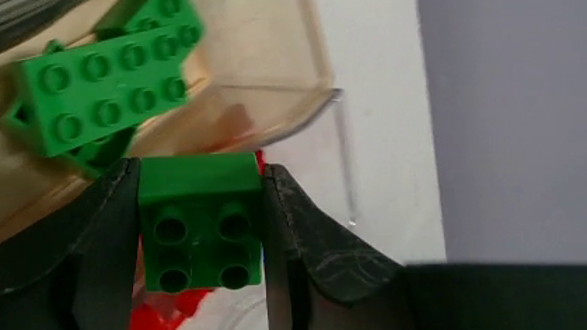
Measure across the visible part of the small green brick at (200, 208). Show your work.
Real span: about 3.4 cm
Edge pixels: (197, 156), (206, 287)
Span in pixels = sqrt((206 - 197)^2 + (287 - 156)^2) = 131 px
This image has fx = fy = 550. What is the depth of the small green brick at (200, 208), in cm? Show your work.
Depth = focal length * real span / span in pixels = 550 * 3.4 / 131 = 14.3 cm
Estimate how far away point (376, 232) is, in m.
0.440
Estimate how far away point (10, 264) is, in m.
0.078
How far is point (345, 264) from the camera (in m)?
0.078
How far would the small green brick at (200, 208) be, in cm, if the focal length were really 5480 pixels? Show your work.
Depth = focal length * real span / span in pixels = 5480 * 3.4 / 131 = 142.2 cm
